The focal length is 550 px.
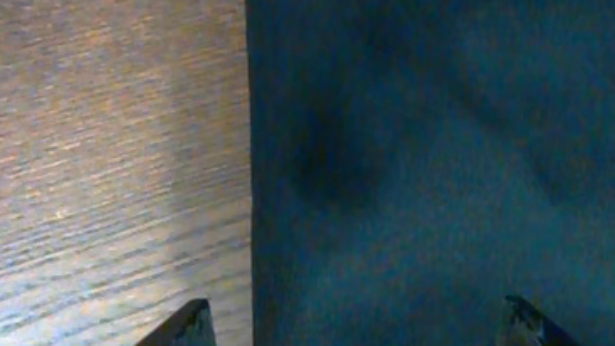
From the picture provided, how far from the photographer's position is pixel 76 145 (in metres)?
0.167

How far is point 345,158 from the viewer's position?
0.164m

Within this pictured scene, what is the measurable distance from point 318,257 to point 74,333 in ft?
0.262

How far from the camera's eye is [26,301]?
0.178 m

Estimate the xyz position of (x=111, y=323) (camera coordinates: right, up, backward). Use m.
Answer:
(-0.060, -0.046, -0.180)

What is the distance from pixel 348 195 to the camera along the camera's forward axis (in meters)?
0.165

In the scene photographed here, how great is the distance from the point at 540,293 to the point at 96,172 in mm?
144

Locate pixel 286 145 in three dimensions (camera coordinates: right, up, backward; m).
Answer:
(-0.006, 0.008, -0.164)

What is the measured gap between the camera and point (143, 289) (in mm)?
177

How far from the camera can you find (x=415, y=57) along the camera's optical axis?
0.159m

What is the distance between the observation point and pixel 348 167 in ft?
0.538

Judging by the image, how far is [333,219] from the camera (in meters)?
0.166

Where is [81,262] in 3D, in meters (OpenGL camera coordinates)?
(-0.068, -0.027, -0.175)

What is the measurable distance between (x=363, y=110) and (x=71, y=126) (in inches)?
3.37

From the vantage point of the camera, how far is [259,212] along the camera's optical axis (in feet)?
0.552

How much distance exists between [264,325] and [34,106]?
0.093 m

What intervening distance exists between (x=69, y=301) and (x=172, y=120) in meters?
0.065

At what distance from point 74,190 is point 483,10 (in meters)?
0.133
